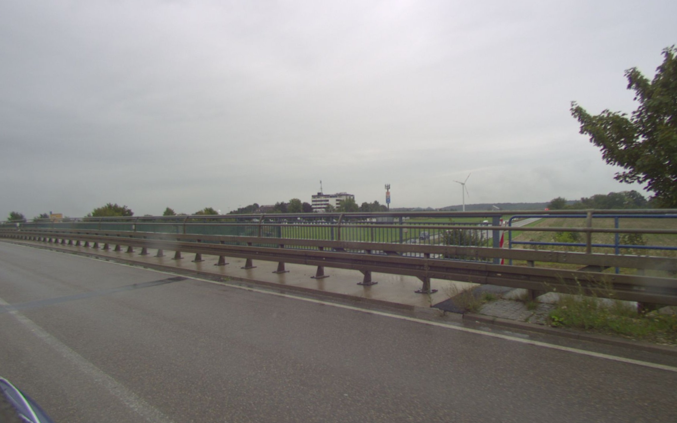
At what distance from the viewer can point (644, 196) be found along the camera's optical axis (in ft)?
38.7

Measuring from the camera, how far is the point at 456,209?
6.72 m

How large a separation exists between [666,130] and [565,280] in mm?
7457

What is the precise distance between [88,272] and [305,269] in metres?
6.26

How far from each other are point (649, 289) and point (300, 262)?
19.9ft

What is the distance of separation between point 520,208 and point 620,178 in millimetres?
8457

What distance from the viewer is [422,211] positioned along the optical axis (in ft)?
23.5

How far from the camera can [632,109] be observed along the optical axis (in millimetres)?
11020

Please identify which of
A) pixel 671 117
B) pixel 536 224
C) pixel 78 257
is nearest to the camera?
pixel 536 224

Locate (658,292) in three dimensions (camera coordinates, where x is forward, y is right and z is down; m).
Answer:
(4.56, 3.72, 0.92)

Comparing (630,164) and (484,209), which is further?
(630,164)

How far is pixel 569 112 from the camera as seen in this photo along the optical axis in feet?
41.4

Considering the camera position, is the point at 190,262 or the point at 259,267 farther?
the point at 190,262

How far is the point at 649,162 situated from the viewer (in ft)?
33.8

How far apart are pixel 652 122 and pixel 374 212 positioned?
8.67 meters

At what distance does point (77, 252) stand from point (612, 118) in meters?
20.1

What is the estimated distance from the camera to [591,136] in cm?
1130

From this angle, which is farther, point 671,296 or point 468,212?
point 468,212

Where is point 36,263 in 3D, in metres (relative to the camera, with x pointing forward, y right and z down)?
(13.67, -10.17, 1.71)

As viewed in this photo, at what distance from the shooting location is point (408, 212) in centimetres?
741

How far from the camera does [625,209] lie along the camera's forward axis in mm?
5060

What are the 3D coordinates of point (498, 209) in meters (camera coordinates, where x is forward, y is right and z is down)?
(6.24, 2.54, -0.03)

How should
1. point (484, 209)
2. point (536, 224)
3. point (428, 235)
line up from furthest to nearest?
point (428, 235) → point (484, 209) → point (536, 224)
